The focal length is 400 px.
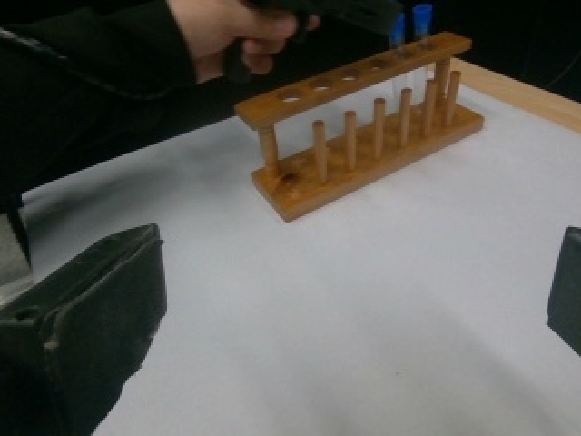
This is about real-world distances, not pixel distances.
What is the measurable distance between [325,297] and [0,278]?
1393 mm

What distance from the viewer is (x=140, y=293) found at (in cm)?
8.1

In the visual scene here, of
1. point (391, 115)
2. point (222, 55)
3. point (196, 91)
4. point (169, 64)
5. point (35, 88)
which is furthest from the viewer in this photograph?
point (196, 91)

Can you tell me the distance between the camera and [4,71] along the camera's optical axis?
27.1 centimetres

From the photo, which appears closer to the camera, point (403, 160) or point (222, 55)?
point (222, 55)

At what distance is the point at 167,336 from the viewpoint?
271mm

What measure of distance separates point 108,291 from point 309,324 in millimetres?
205

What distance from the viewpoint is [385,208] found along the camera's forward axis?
1.102ft

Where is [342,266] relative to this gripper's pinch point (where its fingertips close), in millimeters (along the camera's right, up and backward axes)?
(23, -30, -184)

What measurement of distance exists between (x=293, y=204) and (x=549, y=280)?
0.651 ft

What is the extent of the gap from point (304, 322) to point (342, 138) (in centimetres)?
20.3

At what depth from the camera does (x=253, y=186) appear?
0.383 meters

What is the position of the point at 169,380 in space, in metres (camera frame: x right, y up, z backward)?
(-0.074, -0.100, -0.247)

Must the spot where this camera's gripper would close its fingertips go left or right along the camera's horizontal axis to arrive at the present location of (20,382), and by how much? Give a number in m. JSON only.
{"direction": "left", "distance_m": 0.055}

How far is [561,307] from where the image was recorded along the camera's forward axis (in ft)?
0.265

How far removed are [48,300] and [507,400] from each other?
23.2 centimetres

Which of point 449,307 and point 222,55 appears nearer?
point 449,307

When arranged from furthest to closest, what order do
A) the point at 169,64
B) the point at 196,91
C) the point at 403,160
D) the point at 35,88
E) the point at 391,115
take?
the point at 196,91
the point at 391,115
the point at 403,160
the point at 169,64
the point at 35,88

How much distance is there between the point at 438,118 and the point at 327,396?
11.59 inches

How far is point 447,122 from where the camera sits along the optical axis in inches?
15.14

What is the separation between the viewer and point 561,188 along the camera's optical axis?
1.067ft

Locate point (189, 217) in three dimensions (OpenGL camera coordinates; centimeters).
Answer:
(-9.0, 0.1, -36.1)

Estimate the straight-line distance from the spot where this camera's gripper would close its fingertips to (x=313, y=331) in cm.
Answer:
16.2

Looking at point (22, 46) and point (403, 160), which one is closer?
point (22, 46)

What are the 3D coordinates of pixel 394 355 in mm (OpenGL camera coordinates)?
(64, -84, -238)

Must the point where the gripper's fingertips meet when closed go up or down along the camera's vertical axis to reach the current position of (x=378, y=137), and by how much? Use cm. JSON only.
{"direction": "up", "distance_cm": 7.8}

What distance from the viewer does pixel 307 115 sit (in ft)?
1.539
